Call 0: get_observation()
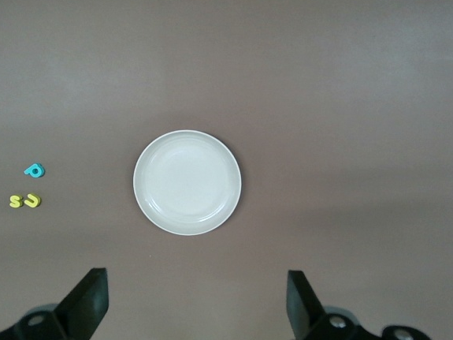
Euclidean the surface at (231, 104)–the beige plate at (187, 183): 6.6 inches
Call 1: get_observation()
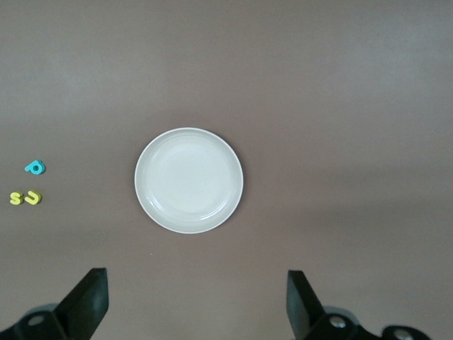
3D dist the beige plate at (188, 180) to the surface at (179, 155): 2.0 inches
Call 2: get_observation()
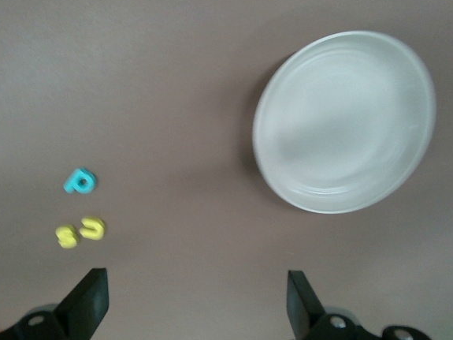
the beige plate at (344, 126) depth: 13.6 inches
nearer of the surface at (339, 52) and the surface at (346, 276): The surface at (339, 52)
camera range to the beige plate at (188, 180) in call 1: 22.6 inches
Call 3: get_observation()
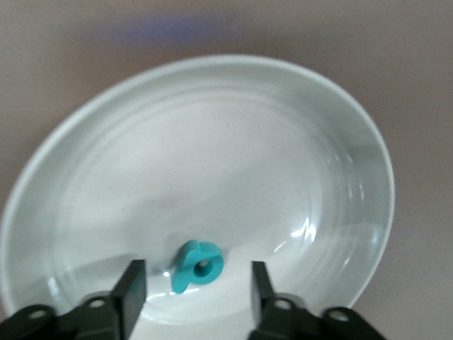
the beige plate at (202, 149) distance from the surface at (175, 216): 1.5 inches
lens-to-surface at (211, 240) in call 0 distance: 23.8 inches
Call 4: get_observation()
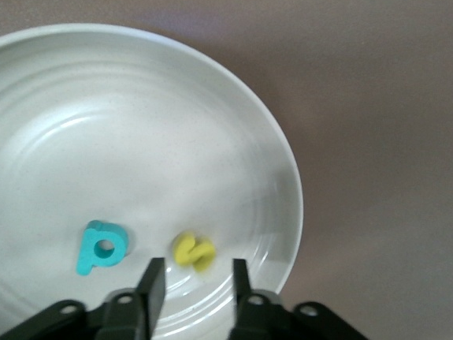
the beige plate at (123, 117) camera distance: 5.9 inches
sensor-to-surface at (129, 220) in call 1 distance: 23.5 inches
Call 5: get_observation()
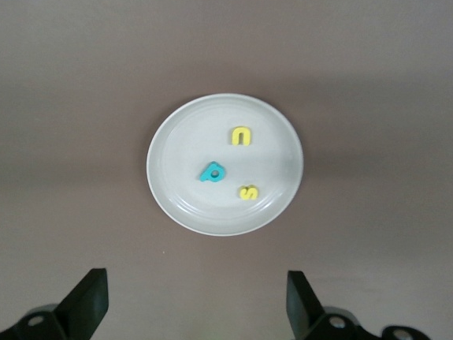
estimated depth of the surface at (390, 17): 13.6 inches
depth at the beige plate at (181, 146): 15.3 inches
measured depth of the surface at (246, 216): 17.0 inches
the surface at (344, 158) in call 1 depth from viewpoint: 22.5 inches
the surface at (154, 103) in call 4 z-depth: 5.9 inches
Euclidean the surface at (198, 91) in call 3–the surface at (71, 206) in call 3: 3.0 inches
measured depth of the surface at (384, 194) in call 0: 23.1 inches
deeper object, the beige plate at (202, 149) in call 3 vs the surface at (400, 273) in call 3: The surface at (400, 273) in call 3
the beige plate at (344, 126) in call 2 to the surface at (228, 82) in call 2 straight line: 5.5 inches
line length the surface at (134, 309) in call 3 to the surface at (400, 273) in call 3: 8.0 inches
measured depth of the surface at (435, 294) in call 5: 20.8 inches
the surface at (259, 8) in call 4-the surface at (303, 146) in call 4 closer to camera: The surface at (259, 8) in call 4
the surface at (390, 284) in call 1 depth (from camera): 24.3 inches
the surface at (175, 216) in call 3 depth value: 6.2 inches
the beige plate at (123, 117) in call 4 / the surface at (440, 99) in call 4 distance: 7.2 inches
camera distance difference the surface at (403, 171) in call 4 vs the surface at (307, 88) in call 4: 1.1 inches
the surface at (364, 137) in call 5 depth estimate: 15.9 inches
